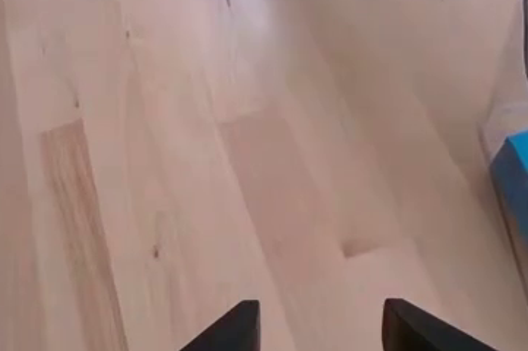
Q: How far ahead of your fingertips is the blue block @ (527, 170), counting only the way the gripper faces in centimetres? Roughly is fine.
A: 17 centimeters
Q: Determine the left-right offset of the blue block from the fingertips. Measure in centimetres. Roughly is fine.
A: right: 13 centimeters
